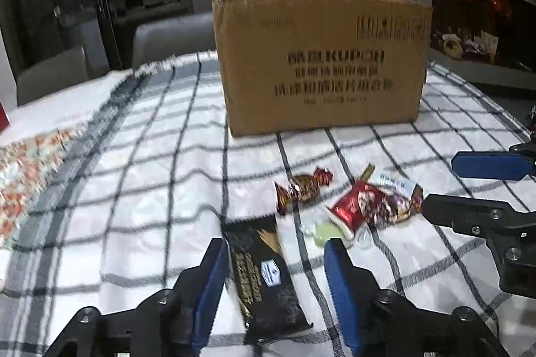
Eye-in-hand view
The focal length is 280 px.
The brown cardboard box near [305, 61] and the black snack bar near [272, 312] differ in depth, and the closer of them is the black snack bar.
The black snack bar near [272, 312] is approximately 3.4 cm in width.
